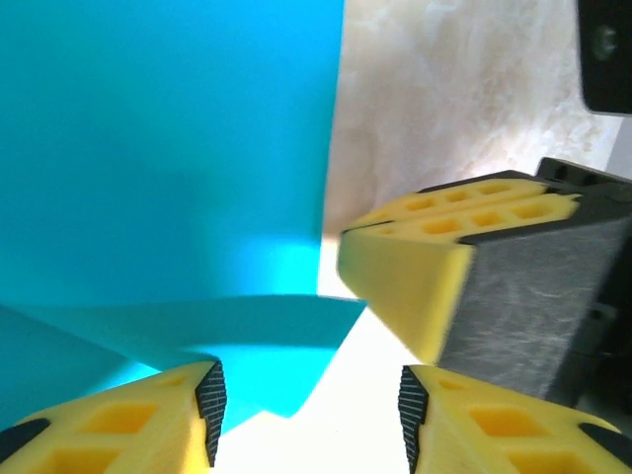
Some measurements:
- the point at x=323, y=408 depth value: 17.1 cm
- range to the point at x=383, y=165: 14.8 cm
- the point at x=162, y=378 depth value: 8.0 cm
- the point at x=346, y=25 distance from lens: 11.3 cm
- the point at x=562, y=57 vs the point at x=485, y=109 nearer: the point at x=485, y=109
